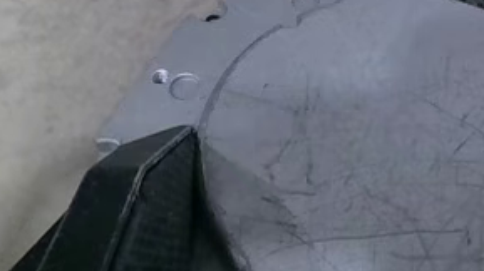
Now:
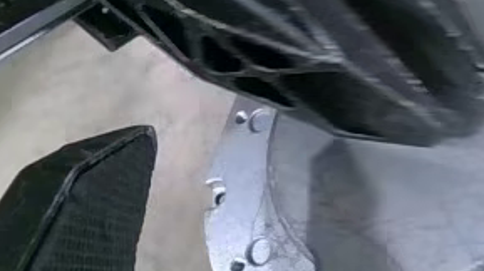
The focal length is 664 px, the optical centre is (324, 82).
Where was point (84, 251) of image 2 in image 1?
on the gripper
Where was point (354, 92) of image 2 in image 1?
moved
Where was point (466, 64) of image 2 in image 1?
moved
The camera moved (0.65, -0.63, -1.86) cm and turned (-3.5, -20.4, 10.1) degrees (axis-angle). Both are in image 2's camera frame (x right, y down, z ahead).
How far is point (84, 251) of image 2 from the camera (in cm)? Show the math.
Same point in image 1: it moves with the camera, so can't triangulate
Depth by eye ≈ 7.4 cm
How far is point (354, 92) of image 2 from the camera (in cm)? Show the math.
Same point in image 1: it moved, so can't triangulate
Depth by eye ≈ 10.1 cm
